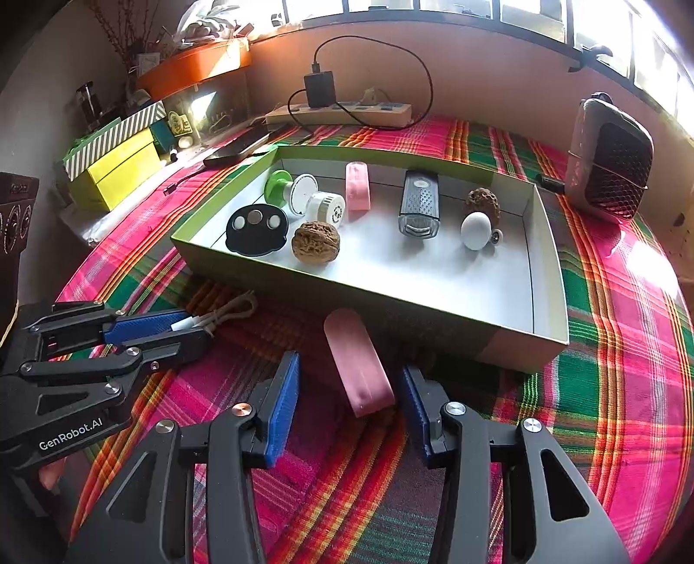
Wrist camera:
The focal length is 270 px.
the walnut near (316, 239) is the destination; in depth from the camera, the pink case near (365, 380) goes farther
toward the plaid cloth near (348, 492), the camera-relative depth direction for the walnut: closer
The vertical direction in the picture that takes the walnut to the pink case near (365, 380) is down.
